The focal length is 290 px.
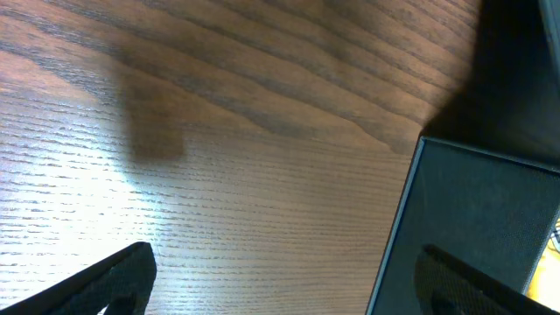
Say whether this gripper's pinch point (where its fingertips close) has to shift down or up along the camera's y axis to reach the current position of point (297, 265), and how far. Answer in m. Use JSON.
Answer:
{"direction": "down", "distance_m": 0.036}

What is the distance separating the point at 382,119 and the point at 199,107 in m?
0.108

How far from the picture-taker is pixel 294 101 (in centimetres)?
15.1

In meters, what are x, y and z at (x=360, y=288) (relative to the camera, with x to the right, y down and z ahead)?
(0.058, 0.096, 0.209)

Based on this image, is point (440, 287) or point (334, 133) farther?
point (334, 133)

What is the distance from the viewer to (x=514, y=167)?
13.7 cm

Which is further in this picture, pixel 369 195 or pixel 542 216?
pixel 369 195

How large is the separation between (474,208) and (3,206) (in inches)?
8.86

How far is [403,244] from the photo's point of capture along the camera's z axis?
19.4cm

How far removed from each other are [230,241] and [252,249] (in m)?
0.015

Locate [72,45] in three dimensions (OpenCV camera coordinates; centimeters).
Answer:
(-8.4, -4.5, 11.2)

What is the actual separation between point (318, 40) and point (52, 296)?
14.1 centimetres

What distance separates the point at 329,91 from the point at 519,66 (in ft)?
0.503

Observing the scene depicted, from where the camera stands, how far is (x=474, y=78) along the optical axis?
0.622 ft

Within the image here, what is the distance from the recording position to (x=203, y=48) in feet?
0.423

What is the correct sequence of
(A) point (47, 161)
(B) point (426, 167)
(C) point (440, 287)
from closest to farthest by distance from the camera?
(C) point (440, 287), (A) point (47, 161), (B) point (426, 167)

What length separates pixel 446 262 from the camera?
7.8 cm

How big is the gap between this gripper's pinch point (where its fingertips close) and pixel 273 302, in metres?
0.108

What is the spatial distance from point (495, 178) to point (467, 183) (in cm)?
1.5

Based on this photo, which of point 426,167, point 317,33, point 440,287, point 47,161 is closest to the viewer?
point 440,287

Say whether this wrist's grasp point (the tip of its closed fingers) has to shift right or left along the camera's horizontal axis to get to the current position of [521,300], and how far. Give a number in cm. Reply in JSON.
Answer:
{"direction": "right", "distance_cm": 5.1}

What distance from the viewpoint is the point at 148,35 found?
4.73 inches

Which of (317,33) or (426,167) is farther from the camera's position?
(426,167)

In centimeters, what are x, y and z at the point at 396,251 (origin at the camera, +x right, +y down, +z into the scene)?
(8.1, 6.6, 19.9)

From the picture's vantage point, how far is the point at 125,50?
0.119 metres

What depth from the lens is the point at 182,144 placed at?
0.452 feet

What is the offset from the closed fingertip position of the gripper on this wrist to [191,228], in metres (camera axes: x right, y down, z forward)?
(-0.048, 0.004, 0.056)
